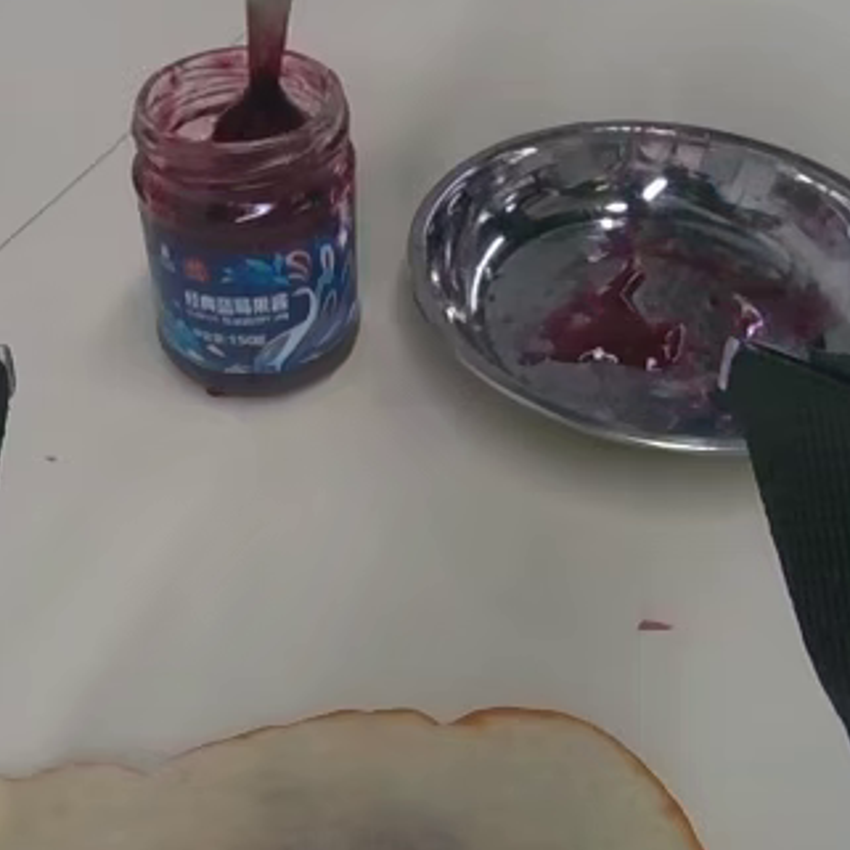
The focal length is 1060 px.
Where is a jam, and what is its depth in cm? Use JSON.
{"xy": [244, 162], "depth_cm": 23.4}
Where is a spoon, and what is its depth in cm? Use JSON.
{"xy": [266, 43], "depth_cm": 24.5}
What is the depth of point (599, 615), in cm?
22.3
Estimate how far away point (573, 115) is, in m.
0.380
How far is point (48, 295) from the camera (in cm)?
32.2
